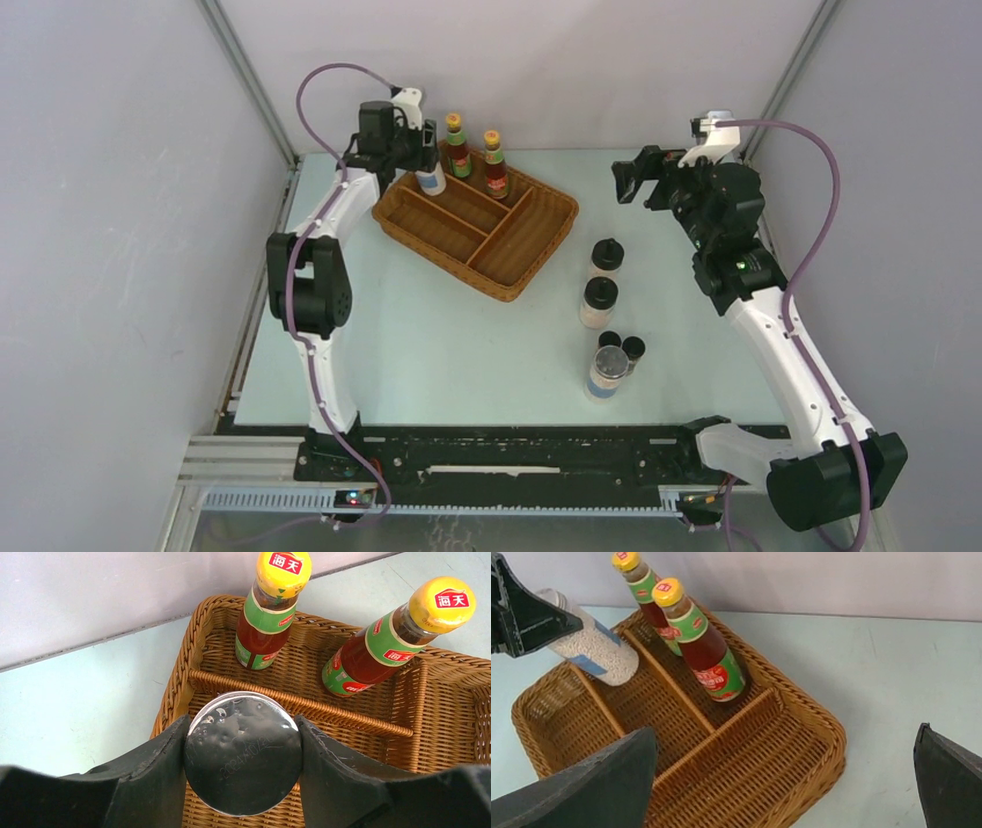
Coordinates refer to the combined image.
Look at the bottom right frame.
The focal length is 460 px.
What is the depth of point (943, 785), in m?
0.122
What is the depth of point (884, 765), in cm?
52.1
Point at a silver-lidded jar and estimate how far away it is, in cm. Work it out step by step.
Pixel: (589, 651)
Opposite edges: (565, 659), (596, 619)
Apparent span = √((596 − 565)² + (659 − 619)²) = 51 px
Actual span ≈ 5.9 cm
Depth = focal length × actual span / apparent span = 460 × 5.9 / 51 = 53.2 cm
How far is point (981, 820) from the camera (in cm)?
10.0
